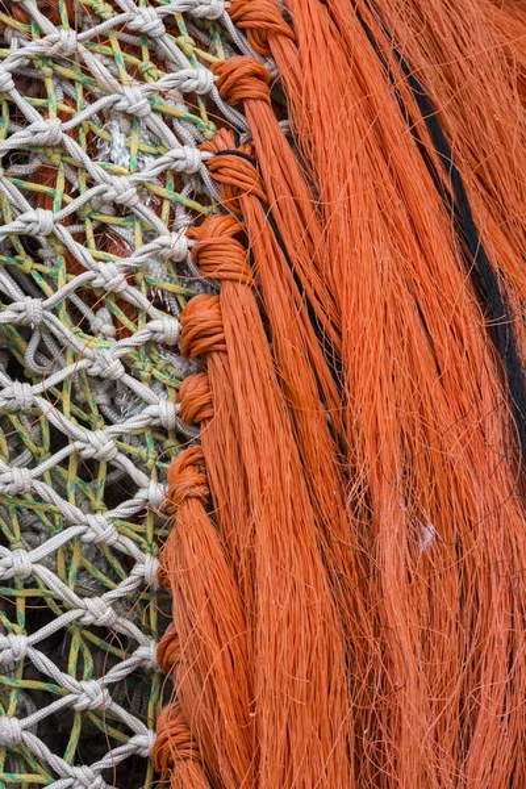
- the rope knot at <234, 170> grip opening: 0.04 m
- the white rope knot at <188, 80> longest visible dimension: 0.05 m
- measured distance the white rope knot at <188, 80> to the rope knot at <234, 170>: 0.10 m
